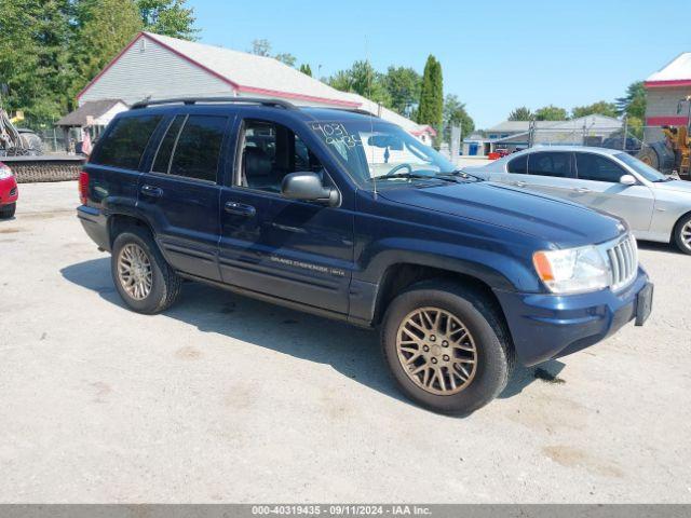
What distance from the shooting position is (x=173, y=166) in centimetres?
490

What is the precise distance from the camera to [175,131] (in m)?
4.97

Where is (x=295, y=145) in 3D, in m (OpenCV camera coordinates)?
(-0.40, -0.91, 4.59)

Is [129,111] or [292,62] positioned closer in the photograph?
[129,111]

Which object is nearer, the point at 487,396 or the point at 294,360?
the point at 487,396

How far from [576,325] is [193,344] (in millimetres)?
2959

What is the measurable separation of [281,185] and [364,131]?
917 millimetres

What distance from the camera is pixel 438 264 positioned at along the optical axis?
346 cm

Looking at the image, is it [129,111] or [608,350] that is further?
[129,111]

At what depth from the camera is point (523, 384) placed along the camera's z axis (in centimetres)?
406

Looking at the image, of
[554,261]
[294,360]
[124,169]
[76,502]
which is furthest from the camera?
[124,169]

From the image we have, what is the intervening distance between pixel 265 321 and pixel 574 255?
2.93m

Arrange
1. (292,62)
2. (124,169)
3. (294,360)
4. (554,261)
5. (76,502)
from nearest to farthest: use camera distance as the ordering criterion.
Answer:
(76,502)
(554,261)
(294,360)
(124,169)
(292,62)

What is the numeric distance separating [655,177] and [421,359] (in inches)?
279

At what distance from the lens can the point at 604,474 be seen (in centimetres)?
301

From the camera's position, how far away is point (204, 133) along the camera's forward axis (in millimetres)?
4746

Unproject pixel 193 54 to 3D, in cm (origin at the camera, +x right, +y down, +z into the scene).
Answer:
(-804, -1084, 3030)

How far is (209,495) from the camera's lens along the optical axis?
278 centimetres

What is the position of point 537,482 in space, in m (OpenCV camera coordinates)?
(0.98, 1.15, 2.93)

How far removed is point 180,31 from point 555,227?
54.5 metres

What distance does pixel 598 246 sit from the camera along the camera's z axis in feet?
11.4

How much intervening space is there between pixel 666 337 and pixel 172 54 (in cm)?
3027

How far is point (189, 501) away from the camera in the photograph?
8.97 feet
